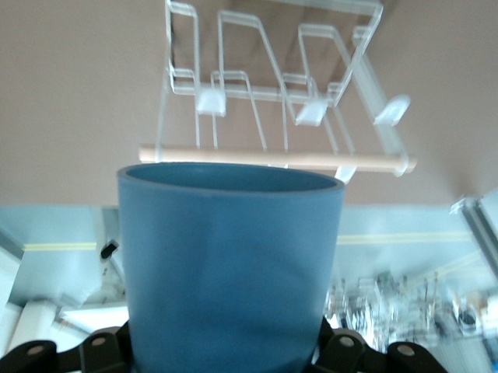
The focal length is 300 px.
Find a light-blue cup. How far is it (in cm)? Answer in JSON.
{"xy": [229, 244], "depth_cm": 7.4}
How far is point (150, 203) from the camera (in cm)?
7.6
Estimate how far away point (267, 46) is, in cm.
34.3
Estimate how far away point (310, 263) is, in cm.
8.6
